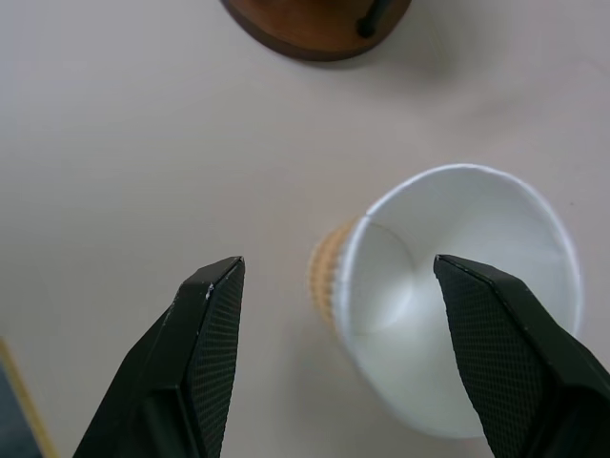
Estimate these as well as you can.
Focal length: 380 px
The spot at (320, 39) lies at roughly 183 millimetres from the camera.
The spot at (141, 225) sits 167 millimetres from the camera.
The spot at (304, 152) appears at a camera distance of 183 millimetres.
